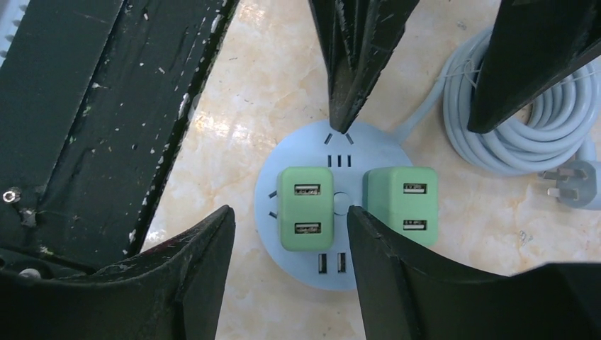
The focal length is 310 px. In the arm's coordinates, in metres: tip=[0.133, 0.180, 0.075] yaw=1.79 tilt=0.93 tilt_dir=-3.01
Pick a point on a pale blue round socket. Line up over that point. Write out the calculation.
Pale blue round socket: at (312, 148)
Going straight down, the gripper lands at: (292, 214)
Error right in the image ≈ 0.017 m
Error up in the image ≈ 0.038 m
Image right, in the arm's axes = (cos(yaw), sin(yaw)) = (cos(1.79), sin(1.79)) = (-0.217, 0.976)
Image up, in the arm's axes = (-sin(yaw), cos(yaw)) = (-0.976, -0.217)
Move = error right × image right + error up × image up = 0.017 × (-0.217, 0.976) + 0.038 × (-0.976, -0.217) = (-0.041, 0.008) m
Target = tip + move = (0.133, 0.180) + (-0.041, 0.008) = (0.092, 0.188) m
Distance to move = √((-0.041)² + 0.008²) = 0.042 m
Already lined up (within 0.02 m)? 0.042 ≥ 0.02, so no
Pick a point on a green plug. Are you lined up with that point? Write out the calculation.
Green plug: at (305, 182)
Going straight down, the gripper lands at: (292, 214)
Error right in the image ≈ 0.005 m
Error up in the image ≈ 0.015 m
Image right, in the arm's axes = (cos(yaw), sin(yaw)) = (cos(1.79), sin(1.79)) = (-0.217, 0.976)
Image up, in the arm's axes = (-sin(yaw), cos(yaw)) = (-0.976, -0.217)
Move = error right × image right + error up × image up = 0.005 × (-0.217, 0.976) + 0.015 × (-0.976, -0.217) = (-0.016, 0.002) m
Target = tip + move = (0.133, 0.180) + (-0.016, 0.002) = (0.117, 0.182) m
Distance to move = √((-0.016)² + 0.002²) = 0.016 m
Lined up (within 0.02 m)? 0.016 < 0.02, so yes
